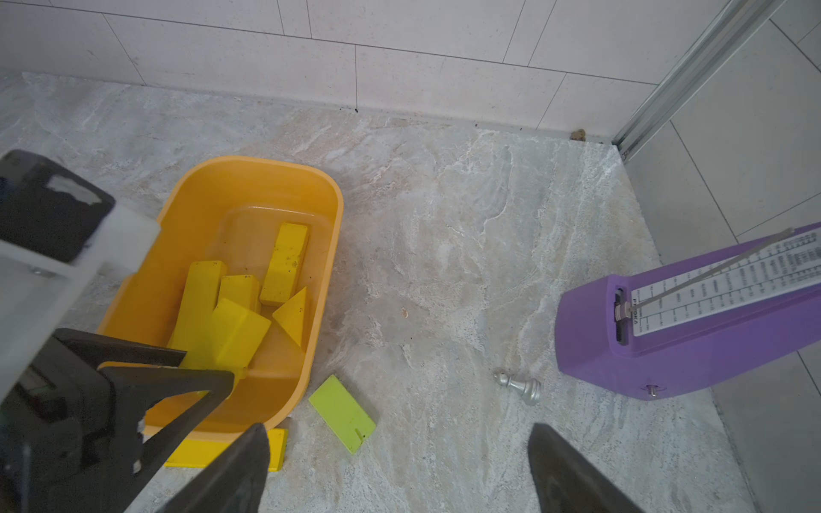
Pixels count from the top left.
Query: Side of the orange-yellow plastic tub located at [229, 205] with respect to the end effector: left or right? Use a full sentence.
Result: From the hand's current position, the orange-yellow plastic tub located at [229, 205] is to the left.
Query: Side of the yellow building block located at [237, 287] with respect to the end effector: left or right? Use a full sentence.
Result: From the hand's current position, the yellow building block located at [237, 287] is to the left.
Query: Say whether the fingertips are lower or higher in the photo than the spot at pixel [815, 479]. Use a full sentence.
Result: The fingertips are higher in the photo.
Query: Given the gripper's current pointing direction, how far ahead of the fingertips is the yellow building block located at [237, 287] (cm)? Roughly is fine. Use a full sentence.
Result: The along-axis distance from the fingertips to the yellow building block located at [237, 287] works out to 18 centimeters.
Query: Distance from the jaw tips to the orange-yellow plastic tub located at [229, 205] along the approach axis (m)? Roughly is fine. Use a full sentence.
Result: Moving straight along its axis, the tool tip reaches the level of the orange-yellow plastic tub located at [229, 205] after 0.27 meters.
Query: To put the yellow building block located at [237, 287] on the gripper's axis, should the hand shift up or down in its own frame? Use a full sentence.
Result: In the gripper frame, pointing straight at the yellow building block located at [237, 287] requires the gripper to move down.
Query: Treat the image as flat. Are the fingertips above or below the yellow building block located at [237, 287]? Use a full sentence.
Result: In the image, the fingertips are below the yellow building block located at [237, 287].
